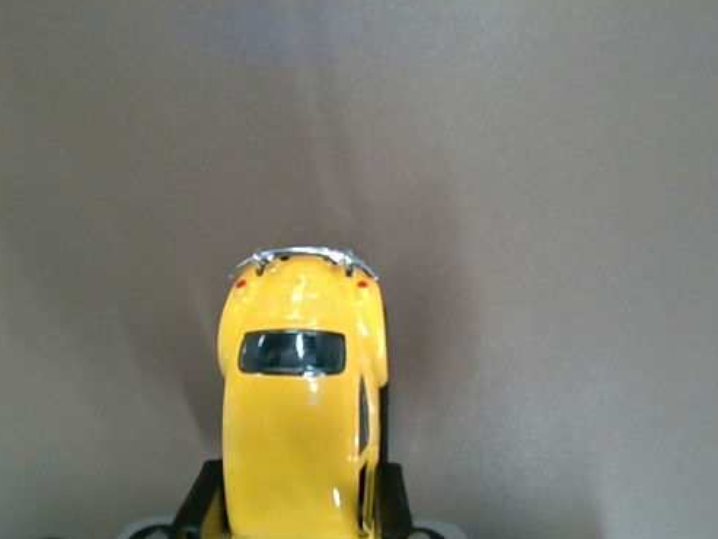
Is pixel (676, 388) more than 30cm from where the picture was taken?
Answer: no
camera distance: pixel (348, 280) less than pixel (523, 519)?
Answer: yes
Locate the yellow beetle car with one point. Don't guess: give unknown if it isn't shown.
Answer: (300, 442)
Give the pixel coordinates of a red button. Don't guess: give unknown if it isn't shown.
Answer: unknown
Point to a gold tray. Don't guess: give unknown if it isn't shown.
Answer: unknown
